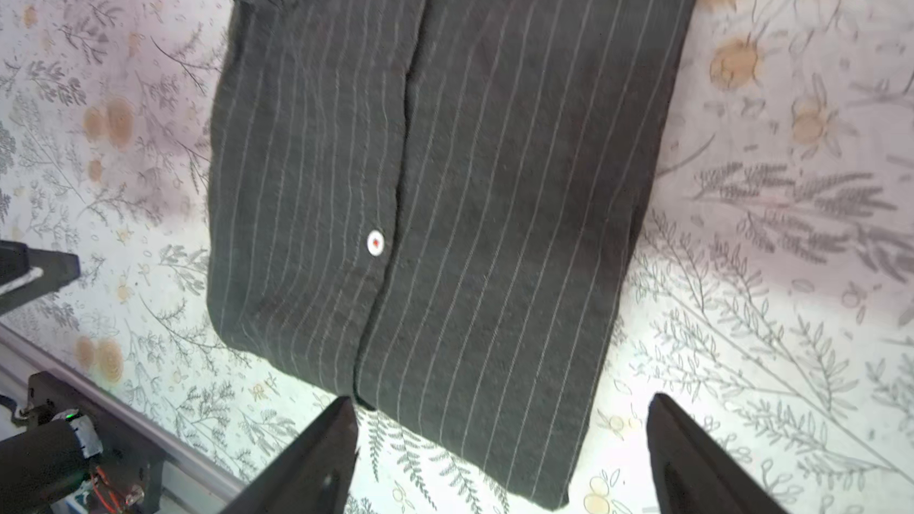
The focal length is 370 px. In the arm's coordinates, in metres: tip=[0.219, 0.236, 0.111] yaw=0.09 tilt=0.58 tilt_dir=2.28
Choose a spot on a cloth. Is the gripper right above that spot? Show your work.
Cloth: pixel (444, 94)
Going straight down, the gripper lands at: (561, 324)
Gap right in the picture ≈ -0.052 m
Gap up in the picture ≈ 0.101 m
Picture right, in the arm's axes = (cos(yaw), sin(yaw)) = (cos(0.09), sin(0.09)) = (0.996, 0.090)
Picture up, in the arm's axes = (-sin(yaw), cos(yaw)) = (-0.090, 0.996)
Move = gap right * picture right + gap up * picture up = -0.052 * (0.996, 0.090) + 0.101 * (-0.090, 0.996) = (-0.061, 0.096) m
Target = tip + move = (0.219, 0.236) + (-0.061, 0.096) = (0.158, 0.332) m
Length of the move = sqrt((-0.061)^2 + 0.096^2) = 0.114 m
Lined up (within 0.02 m)? 0.114 >= 0.02, so no
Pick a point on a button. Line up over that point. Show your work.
Button: pixel (375, 241)
Going straight down, the gripper lands at: (561, 324)
Gap right in the picture ≈ -0.094 m
Gap up in the picture ≈ 0.035 m
Picture right, in the arm's axes = (cos(yaw), sin(yaw)) = (cos(0.09), sin(0.09)) = (0.996, 0.090)
Picture up, in the arm's axes = (-sin(yaw), cos(yaw)) = (-0.090, 0.996)
Move = gap right * picture right + gap up * picture up = -0.094 * (0.996, 0.090) + 0.035 * (-0.090, 0.996) = (-0.097, 0.026) m
Target = tip + move = (0.219, 0.236) + (-0.097, 0.026) = (0.122, 0.262) m
Length of the move = sqrt((-0.097)^2 + 0.026^2) = 0.100 m
Lined up before moving (within 0.02 m)? 0.100 >= 0.02, so no
